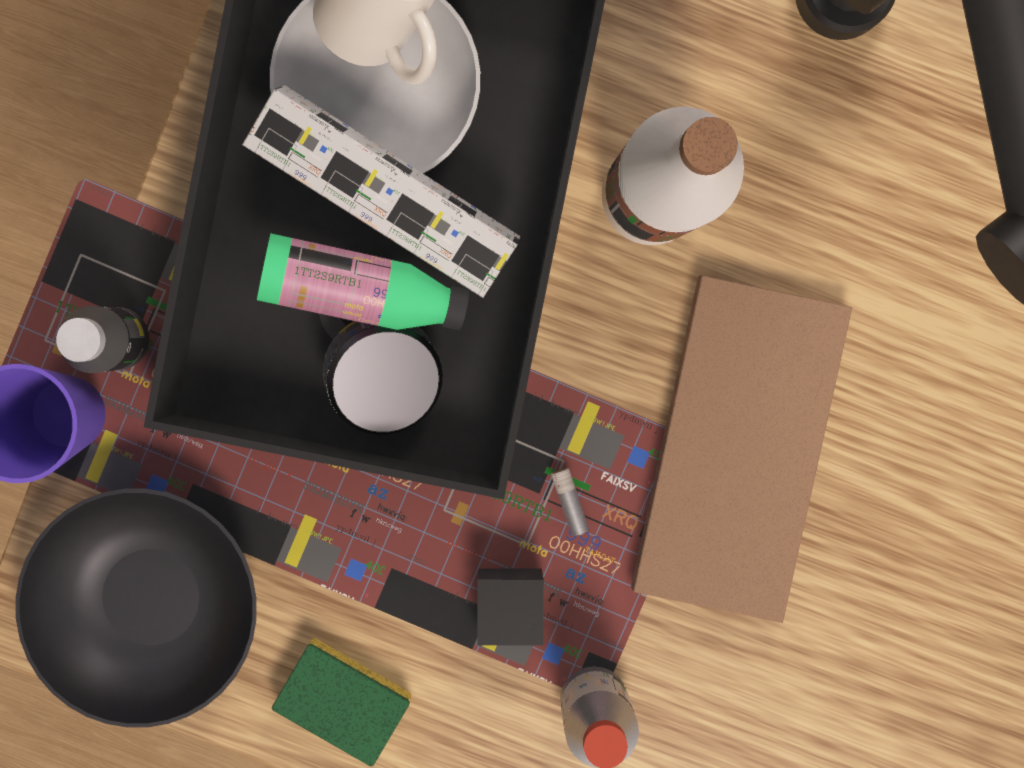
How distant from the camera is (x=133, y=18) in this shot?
1.914m

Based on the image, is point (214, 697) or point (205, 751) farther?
point (205, 751)

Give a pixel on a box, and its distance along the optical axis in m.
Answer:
(741,448), 1.066 m

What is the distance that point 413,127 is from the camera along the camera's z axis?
106.9cm

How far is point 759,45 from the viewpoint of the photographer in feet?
3.532

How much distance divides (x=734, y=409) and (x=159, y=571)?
1.481 feet

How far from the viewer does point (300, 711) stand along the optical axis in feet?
3.502

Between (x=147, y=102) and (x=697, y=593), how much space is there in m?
1.184

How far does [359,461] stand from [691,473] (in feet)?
0.813

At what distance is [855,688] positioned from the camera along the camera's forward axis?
1.097 metres

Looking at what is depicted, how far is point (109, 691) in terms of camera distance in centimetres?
106.7

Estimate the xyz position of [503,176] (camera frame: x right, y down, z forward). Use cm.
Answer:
(-0.6, -15.6, 107.6)

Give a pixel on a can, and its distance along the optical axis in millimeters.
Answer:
(382, 377), 1032 millimeters

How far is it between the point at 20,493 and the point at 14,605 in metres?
0.897

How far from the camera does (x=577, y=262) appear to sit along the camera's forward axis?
1.082 meters

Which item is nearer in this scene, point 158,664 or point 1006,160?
point 1006,160

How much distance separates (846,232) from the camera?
1083mm

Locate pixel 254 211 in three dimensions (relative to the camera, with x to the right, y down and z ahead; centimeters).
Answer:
(-19.4, -13.0, 107.5)

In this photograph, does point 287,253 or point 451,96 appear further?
point 451,96
